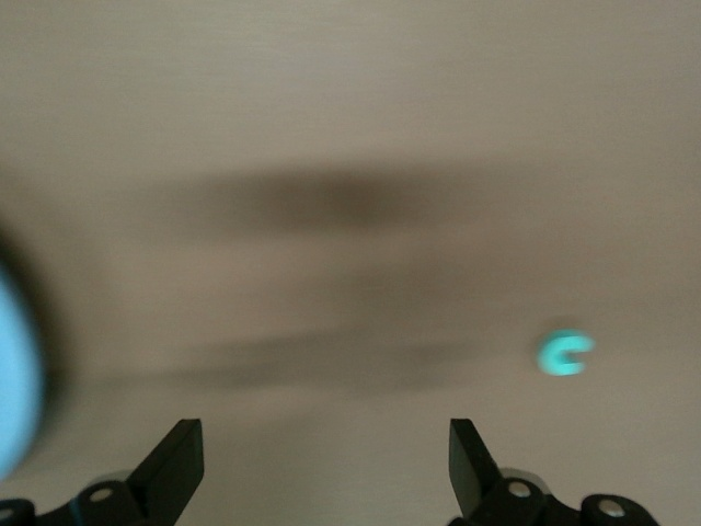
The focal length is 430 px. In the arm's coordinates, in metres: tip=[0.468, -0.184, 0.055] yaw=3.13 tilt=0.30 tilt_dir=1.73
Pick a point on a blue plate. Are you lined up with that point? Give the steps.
Blue plate: pixel (13, 374)
Where the gripper would land: (327, 341)
Error right in the picture ~ -0.144 m
Error up in the picture ~ 0.003 m
Picture right, in the arm's axes = (cos(yaw), sin(yaw)) = (cos(3.13), sin(3.13)) = (-1.000, 0.012)
Picture up, in the arm's axes = (-sin(yaw), cos(yaw)) = (-0.012, -1.000)
Move = error right * picture right + error up * picture up = -0.144 * (-1.000, 0.012) + 0.003 * (-0.012, -1.000) = (0.144, -0.005) m
New position = tip + move = (0.468, -0.184) + (0.144, -0.005) = (0.612, -0.189) m
Length of the move = sqrt(0.144**2 + (-0.005)**2) = 0.144 m
Lined up (within 0.02 m)? 0.144 >= 0.02, so no
